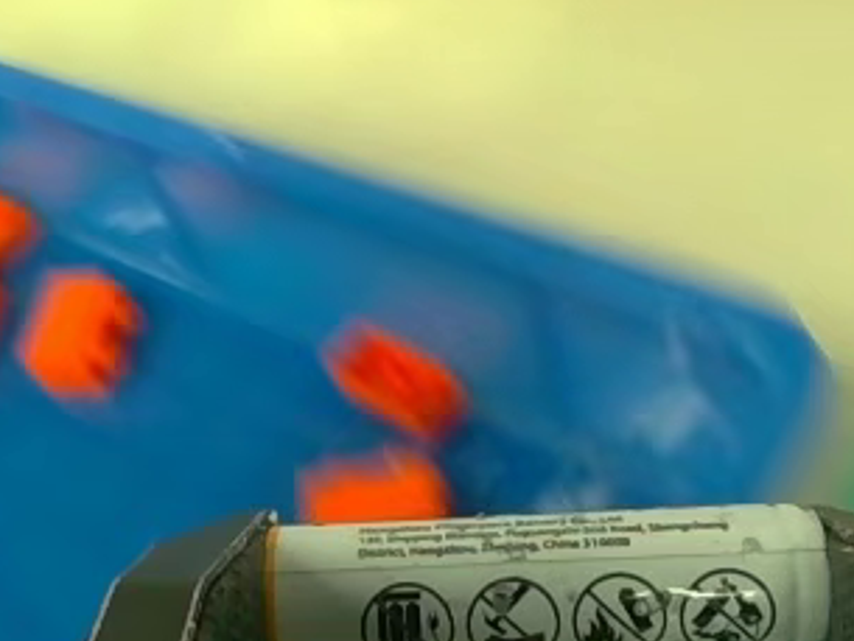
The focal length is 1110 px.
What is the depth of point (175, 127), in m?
0.264
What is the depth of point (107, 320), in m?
0.293
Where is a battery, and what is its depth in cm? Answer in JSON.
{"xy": [544, 589], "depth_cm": 9.4}
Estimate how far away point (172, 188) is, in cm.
27.9
